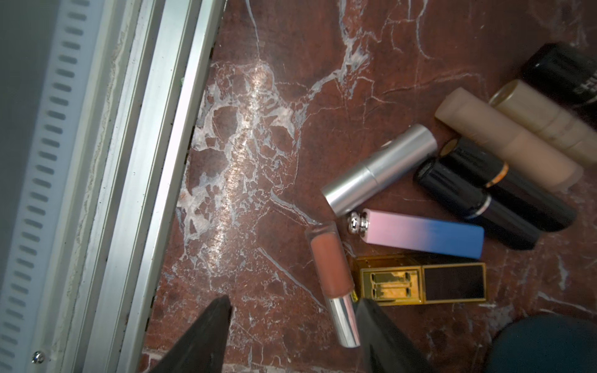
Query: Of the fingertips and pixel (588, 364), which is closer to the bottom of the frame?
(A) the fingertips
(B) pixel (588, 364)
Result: B
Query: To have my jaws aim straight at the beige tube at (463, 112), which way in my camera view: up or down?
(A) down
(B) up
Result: B
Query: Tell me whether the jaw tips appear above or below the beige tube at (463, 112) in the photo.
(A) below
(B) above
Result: A
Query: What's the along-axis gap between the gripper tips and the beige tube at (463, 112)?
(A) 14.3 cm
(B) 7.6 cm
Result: B
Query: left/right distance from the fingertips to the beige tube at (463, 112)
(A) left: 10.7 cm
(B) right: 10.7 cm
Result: B
